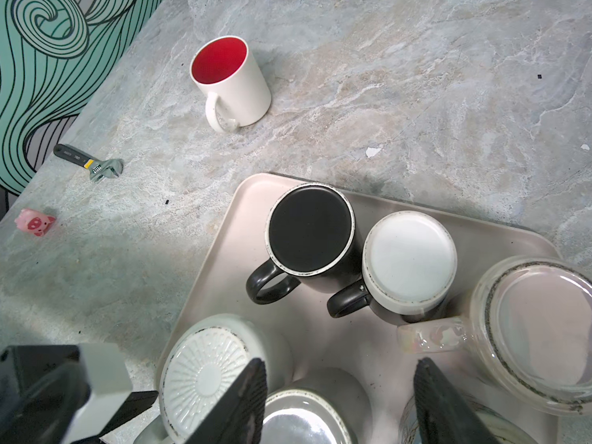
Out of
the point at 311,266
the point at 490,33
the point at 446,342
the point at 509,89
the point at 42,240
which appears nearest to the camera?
the point at 446,342

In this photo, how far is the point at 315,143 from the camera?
378 millimetres

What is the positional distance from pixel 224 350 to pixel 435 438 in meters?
0.185

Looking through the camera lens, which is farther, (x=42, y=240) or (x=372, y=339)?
(x=42, y=240)

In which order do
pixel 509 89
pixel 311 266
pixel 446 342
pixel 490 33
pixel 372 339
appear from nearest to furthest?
pixel 446 342, pixel 311 266, pixel 372 339, pixel 509 89, pixel 490 33

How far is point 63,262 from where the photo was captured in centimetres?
43.9

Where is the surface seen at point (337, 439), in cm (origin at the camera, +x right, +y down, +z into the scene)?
(2.5, 11.8, 15.4)

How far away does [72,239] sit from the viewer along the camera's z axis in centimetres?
45.2

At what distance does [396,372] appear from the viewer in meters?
0.249

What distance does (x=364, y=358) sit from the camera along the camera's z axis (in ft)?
0.863

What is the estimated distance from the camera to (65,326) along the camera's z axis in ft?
1.304

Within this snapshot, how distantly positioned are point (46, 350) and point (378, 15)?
539 millimetres

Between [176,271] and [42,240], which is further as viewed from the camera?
[42,240]

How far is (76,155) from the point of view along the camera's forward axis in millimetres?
505

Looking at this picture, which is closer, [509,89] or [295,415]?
[295,415]

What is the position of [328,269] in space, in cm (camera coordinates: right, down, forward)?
(2.8, 3.5, 21.0)

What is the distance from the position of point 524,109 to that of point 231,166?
0.399m

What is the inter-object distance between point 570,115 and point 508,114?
0.224ft

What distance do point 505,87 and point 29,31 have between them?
76.2 centimetres

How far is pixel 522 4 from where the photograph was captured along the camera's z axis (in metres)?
0.351

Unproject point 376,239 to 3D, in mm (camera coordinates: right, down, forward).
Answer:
(63, 13, 199)

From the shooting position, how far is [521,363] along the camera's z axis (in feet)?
0.433

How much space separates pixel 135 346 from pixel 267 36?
1.614ft
